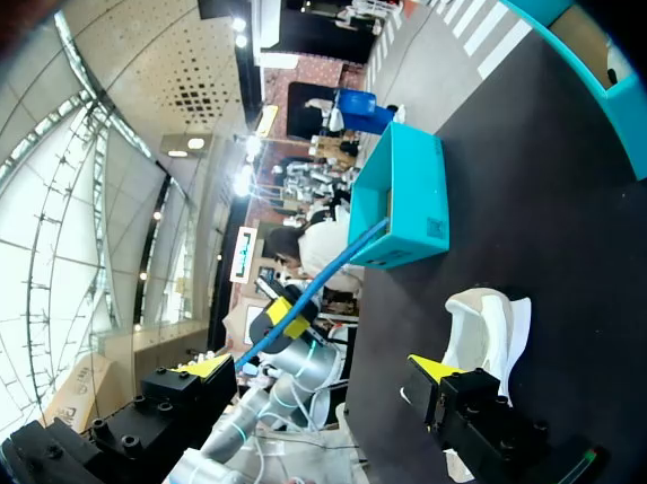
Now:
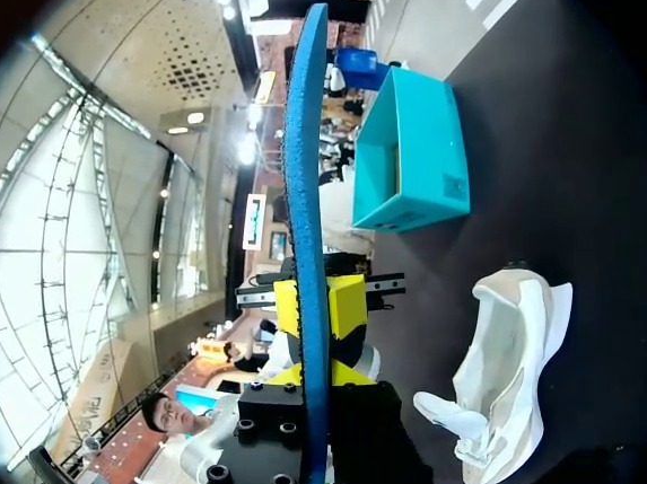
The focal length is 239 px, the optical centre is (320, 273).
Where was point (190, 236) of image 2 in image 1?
[178, 262]
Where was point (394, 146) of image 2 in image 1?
[387, 190]
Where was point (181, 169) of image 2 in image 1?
[176, 194]
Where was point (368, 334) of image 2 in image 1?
[354, 364]
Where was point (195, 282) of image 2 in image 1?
[179, 309]
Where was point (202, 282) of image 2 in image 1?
[186, 310]
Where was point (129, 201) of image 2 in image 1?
[122, 218]
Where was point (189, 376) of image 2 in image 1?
hidden
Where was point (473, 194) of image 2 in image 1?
[452, 234]
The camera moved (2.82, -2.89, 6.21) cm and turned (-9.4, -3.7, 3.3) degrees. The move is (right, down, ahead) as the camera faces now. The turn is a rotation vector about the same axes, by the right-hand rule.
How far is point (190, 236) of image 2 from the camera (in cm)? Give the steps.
In image 1: (178, 262)
Lens distortion: too large to triangulate
Estimated depth ~ 601.3 cm
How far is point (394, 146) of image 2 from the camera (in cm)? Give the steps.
In image 1: (387, 190)
Lens distortion: too large to triangulate
Estimated depth ~ 66.0 cm
